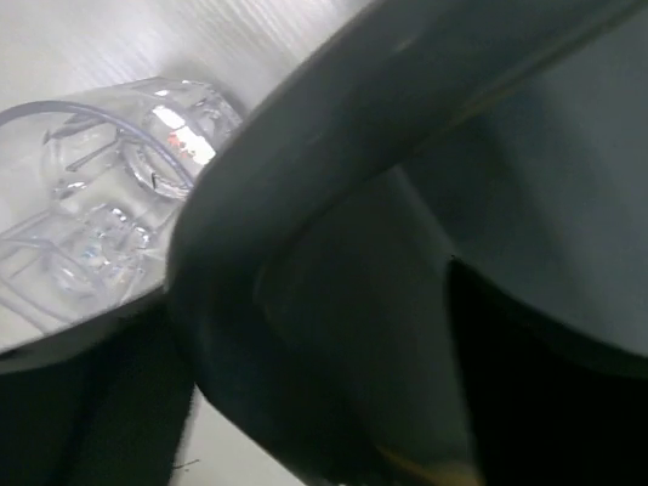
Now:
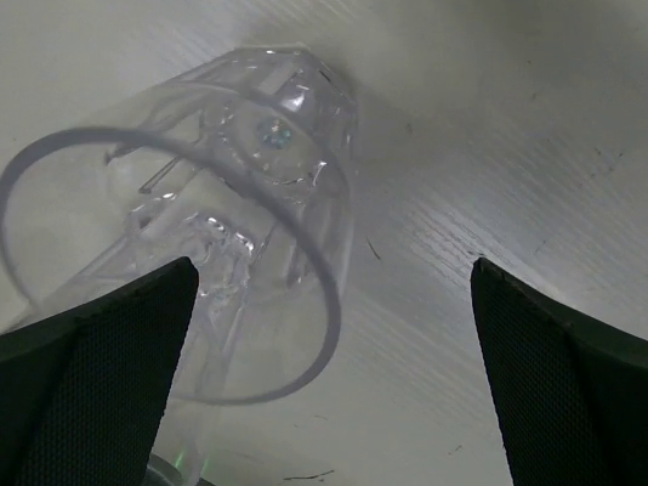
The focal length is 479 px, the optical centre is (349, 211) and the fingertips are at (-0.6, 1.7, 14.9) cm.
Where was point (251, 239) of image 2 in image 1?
[148, 231]
